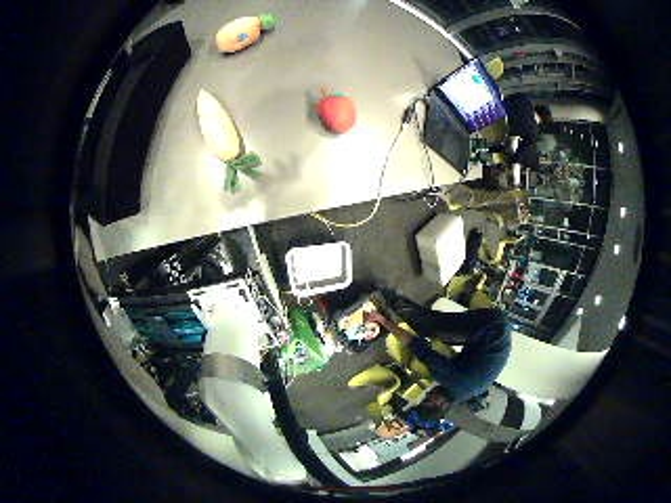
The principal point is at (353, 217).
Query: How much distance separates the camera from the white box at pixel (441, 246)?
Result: 121.8 cm from the camera.
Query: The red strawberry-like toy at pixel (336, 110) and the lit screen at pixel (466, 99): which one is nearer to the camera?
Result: The red strawberry-like toy, I think.
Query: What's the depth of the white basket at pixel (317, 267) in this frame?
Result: The depth is 97.9 cm.
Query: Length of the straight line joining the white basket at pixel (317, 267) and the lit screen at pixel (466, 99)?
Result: 121.5 cm
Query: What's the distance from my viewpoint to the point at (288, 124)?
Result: It's 29.4 cm away.
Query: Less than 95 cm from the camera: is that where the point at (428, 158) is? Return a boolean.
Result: true
